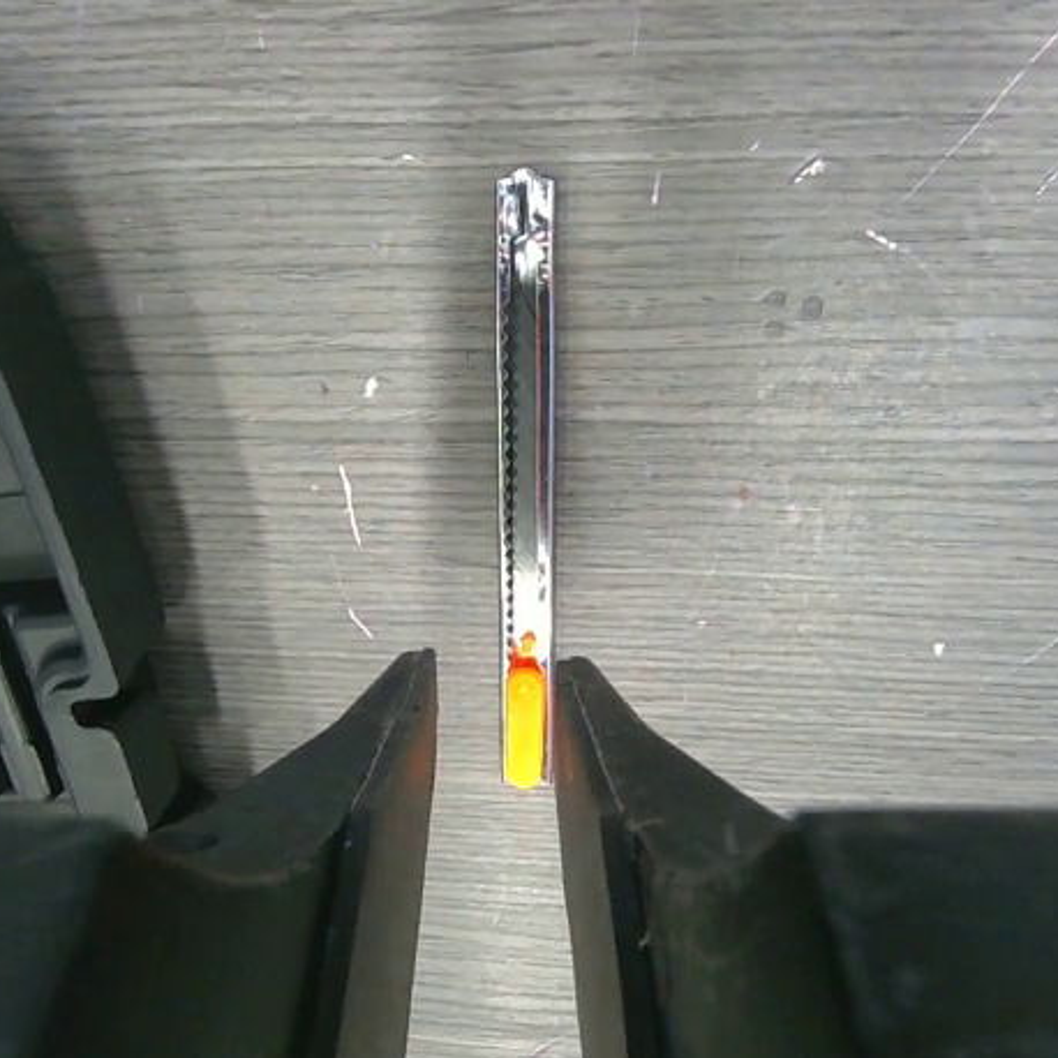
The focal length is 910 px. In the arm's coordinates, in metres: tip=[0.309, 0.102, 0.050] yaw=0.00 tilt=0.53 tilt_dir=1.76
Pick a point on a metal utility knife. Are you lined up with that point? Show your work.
Metal utility knife: at (525, 195)
Going straight down, the gripper lands at: (513, 594)
Error right in the image ≈ 0.001 m
Error up in the image ≈ 0.074 m
Image right, in the arm's axes = (cos(yaw), sin(yaw)) = (cos(0.00), sin(0.00)) = (1.000, 0.000)
Image up, in the arm's axes = (-sin(yaw), cos(yaw)) = (0.000, 1.000)
Move = error right * image right + error up * image up = 0.001 * (1.000, 0.000) + 0.074 * (0.000, 1.000) = (0.001, 0.074) m
Target = tip + move = (0.309, 0.102) + (0.001, 0.074) = (0.310, 0.176) m
Length of the move = sqrt(0.001^2 + 0.074^2) = 0.074 m
Lined up (within 0.02 m)? 0.074 >= 0.02, so no
